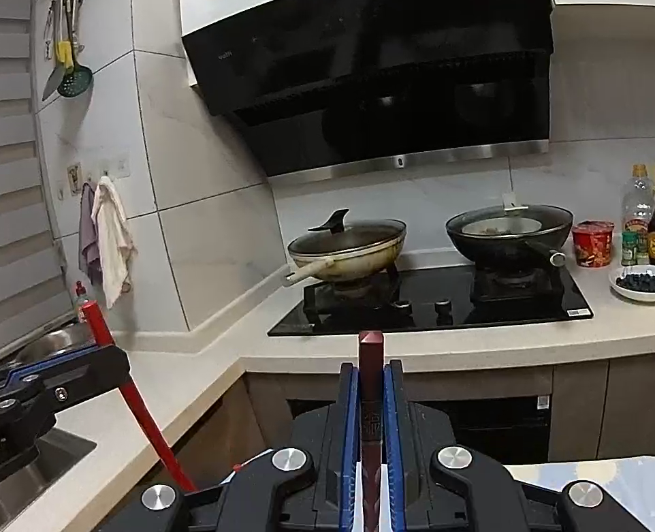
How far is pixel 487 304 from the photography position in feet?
3.05

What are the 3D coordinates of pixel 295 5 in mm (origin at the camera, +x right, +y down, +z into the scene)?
(-90, -605, 849)

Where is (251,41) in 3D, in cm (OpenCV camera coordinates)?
(-19.9, -55.2, 92.8)

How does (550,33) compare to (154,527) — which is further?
(550,33)

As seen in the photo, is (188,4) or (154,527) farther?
(188,4)

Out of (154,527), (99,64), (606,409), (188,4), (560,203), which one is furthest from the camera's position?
(560,203)

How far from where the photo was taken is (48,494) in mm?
509

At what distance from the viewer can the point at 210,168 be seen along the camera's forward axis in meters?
1.13

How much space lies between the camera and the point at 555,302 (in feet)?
2.79

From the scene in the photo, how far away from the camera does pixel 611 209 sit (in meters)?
1.08

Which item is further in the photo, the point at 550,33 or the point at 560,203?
the point at 560,203

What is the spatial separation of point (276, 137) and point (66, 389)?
1206 mm

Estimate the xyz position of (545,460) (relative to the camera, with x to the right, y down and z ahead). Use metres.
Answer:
(0.481, 0.441, 0.784)

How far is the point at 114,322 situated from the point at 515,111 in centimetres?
126.3

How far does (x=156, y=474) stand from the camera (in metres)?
0.64

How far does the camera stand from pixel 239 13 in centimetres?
88.8

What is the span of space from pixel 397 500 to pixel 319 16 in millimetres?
1000

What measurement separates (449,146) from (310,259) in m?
0.53

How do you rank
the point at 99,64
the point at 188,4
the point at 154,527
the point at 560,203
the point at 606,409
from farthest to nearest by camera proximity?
the point at 560,203
the point at 188,4
the point at 99,64
the point at 606,409
the point at 154,527

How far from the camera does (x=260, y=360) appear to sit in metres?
0.93

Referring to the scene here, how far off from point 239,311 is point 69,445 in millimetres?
629

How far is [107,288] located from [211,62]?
627 millimetres

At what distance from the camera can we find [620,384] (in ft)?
2.21
